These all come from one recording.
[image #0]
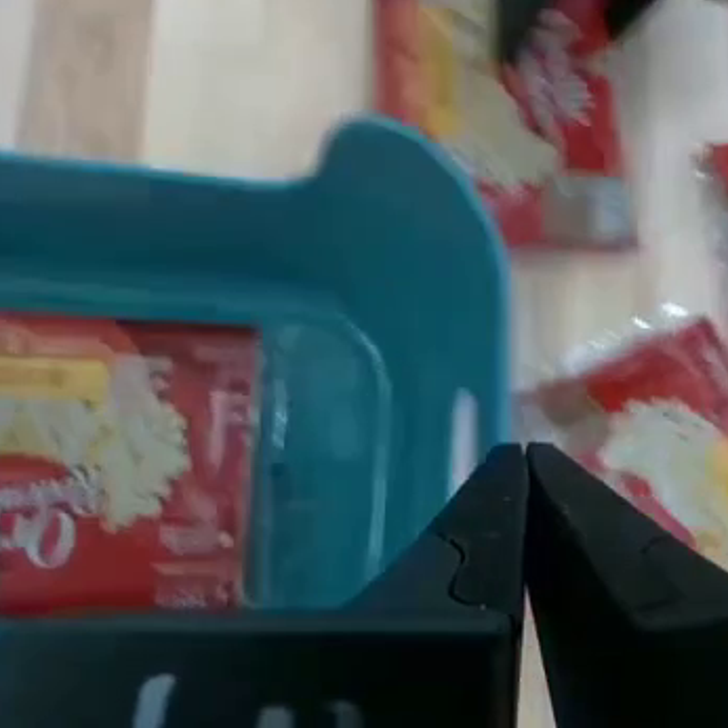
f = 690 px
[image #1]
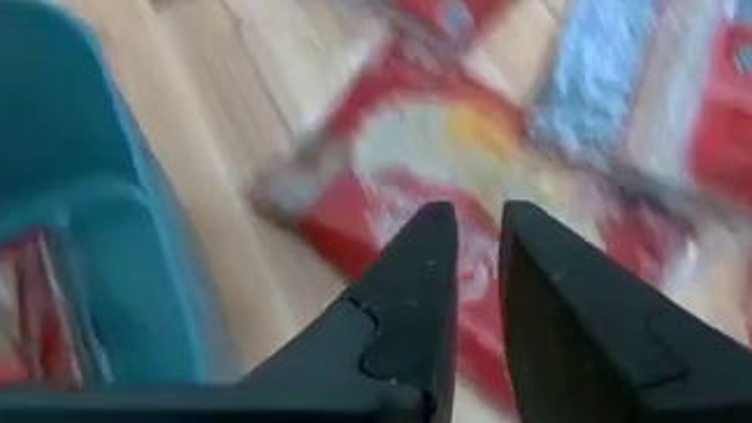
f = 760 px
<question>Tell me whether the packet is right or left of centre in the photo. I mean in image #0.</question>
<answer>left</answer>
